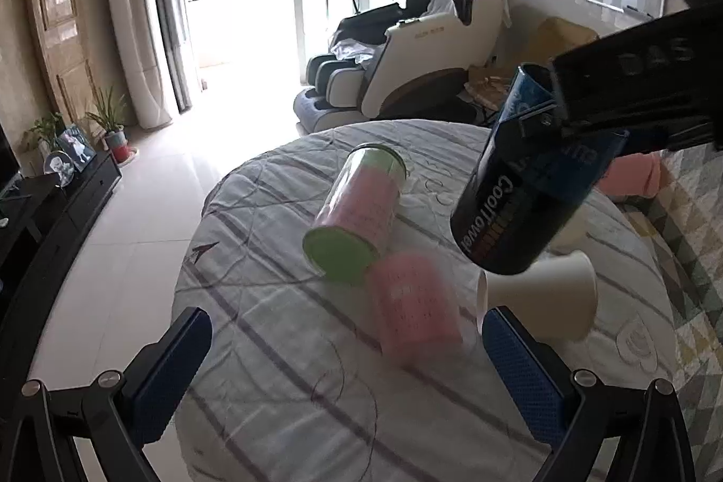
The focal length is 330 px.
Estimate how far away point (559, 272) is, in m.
0.198
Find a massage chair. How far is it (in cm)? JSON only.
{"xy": [421, 57], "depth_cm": 159.2}
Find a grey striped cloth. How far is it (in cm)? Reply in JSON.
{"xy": [299, 423], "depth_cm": 18.5}
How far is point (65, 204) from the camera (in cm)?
116.1
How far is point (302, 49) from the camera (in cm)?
253.2
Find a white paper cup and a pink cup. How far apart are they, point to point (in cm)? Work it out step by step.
White paper cup: pixel (538, 295), depth ≈ 19.6 cm
Pink cup: pixel (416, 306), depth ≈ 20.0 cm
Gap in the image plane ≈ 9.0 cm
Depth gap = 20.0 - 19.6 = 0.4 cm
Straight-line distance = sqrt(gap in the image plane^2 + depth gap^2) = sqrt(9.0^2 + 0.4^2) = 9.0 cm
